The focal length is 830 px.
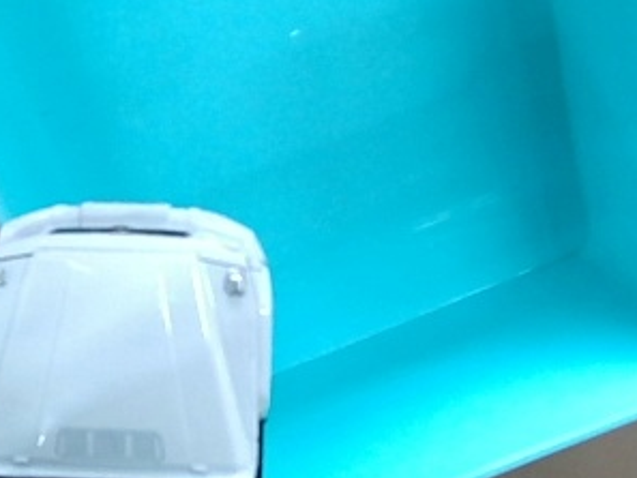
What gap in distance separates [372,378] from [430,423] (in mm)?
42

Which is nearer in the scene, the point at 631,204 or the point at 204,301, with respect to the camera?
the point at 204,301

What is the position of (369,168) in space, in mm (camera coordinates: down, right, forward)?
(-32, 22, 378)

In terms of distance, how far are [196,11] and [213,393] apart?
0.737 feet

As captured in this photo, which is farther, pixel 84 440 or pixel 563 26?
pixel 563 26

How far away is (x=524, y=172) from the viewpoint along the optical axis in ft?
1.321

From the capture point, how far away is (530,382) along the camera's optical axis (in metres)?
0.365

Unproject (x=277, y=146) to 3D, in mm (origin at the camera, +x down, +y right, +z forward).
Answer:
(-40, -18, 360)

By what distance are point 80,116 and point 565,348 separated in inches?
8.99

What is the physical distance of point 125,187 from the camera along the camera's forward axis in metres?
0.345

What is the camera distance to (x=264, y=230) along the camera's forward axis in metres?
0.374

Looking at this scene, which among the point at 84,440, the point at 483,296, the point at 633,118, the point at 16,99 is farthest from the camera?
the point at 483,296

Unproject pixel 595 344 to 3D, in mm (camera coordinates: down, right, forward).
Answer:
(45, 115, 376)

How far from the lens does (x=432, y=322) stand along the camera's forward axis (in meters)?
0.414

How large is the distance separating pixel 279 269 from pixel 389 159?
0.070 meters

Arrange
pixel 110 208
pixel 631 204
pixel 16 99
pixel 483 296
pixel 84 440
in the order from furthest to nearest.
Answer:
pixel 483 296 → pixel 631 204 → pixel 16 99 → pixel 110 208 → pixel 84 440

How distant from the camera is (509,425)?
0.347m

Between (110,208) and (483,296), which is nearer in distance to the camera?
(110,208)

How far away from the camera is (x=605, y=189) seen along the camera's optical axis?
15.70 inches

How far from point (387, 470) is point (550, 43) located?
196mm

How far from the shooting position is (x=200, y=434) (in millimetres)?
135

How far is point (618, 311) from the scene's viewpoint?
39.2cm

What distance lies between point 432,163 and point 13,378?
0.917ft
